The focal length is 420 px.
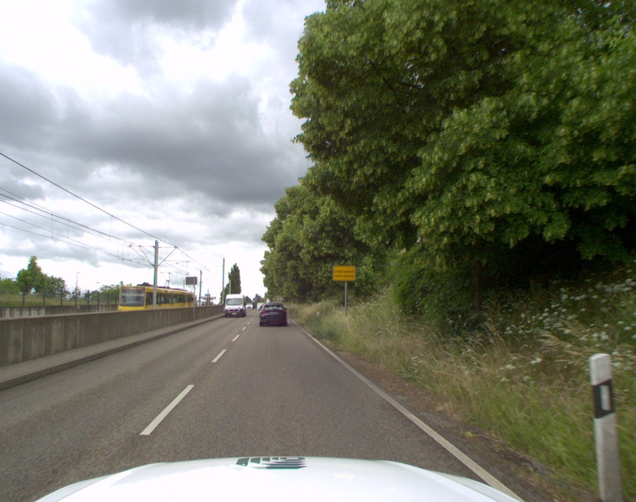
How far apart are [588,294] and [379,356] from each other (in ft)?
15.2

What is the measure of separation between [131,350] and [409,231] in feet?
31.5

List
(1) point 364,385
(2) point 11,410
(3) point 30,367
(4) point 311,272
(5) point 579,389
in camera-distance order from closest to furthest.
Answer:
(5) point 579,389 → (2) point 11,410 → (1) point 364,385 → (3) point 30,367 → (4) point 311,272

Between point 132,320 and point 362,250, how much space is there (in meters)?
13.1

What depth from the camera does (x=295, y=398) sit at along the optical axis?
637cm

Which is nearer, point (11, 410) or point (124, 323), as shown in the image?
point (11, 410)

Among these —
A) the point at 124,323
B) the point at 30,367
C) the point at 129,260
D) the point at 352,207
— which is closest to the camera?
the point at 30,367

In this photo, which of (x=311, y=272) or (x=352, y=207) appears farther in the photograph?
(x=311, y=272)

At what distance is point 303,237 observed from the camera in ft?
75.4

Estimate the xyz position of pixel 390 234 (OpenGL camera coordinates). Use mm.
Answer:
(1526, 322, -9554)

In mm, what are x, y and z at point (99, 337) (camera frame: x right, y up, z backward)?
(-7542, -2912, -13321)

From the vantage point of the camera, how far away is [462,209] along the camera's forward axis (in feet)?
24.4

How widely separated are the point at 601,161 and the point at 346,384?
16.9 ft

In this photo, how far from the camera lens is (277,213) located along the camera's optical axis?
40.2 metres

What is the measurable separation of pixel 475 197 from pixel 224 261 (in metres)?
50.2

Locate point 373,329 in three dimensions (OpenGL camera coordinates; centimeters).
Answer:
(199, -292, -1584)

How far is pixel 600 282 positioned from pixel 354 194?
4.94m

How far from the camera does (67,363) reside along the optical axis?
925 cm

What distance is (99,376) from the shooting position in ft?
26.9

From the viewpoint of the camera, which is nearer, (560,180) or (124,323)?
(560,180)

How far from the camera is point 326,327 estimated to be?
57.1 feet

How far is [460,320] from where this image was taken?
32.4 feet

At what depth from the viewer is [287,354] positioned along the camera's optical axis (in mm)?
12078
